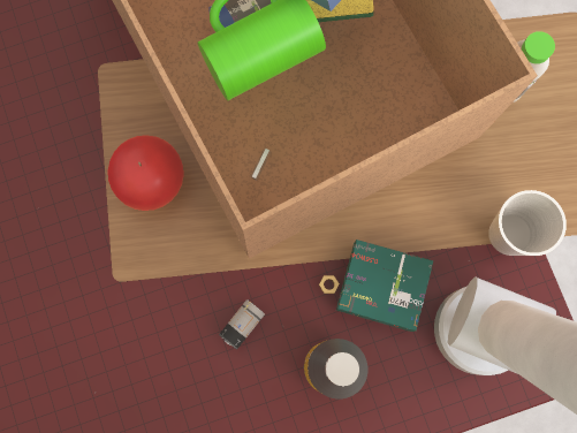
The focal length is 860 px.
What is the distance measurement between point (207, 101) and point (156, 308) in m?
0.25

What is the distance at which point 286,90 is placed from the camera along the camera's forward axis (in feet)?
3.31

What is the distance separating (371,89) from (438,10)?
5.21 inches

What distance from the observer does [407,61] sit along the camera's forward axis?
1019mm

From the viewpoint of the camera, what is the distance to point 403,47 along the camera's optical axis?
1022mm

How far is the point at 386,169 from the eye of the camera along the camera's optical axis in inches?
34.14

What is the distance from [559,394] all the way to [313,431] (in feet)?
1.40

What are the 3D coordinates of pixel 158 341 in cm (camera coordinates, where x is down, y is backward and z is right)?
(14.0, -96.3, -14.6)

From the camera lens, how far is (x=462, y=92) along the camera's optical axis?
97.2 cm

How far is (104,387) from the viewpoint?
95.4cm

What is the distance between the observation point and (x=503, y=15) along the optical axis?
1892mm

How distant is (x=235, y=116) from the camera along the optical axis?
3.294 ft

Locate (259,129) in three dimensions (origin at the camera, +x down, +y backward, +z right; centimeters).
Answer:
(-10.1, -100.2, -3.4)

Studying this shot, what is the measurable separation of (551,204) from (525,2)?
110.3cm
